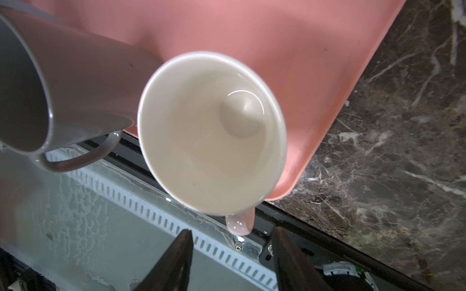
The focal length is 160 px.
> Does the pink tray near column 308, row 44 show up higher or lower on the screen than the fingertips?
In the picture, the pink tray near column 308, row 44 appears higher than the fingertips.
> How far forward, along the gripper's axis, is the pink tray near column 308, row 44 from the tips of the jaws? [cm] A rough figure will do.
Around 10 centimeters to go.
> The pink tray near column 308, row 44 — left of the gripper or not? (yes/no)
no
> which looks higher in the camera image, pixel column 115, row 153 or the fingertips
In the camera image, pixel column 115, row 153 appears higher than the fingertips.
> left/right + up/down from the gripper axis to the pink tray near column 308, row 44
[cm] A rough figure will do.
It's 7 centimeters right and 10 centimeters up.
